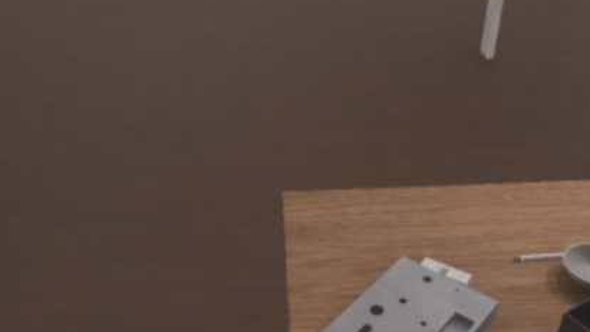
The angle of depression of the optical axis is 32 deg.
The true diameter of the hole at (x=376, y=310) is 0.8 inches.
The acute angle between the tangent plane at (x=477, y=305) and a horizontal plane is 0 deg.
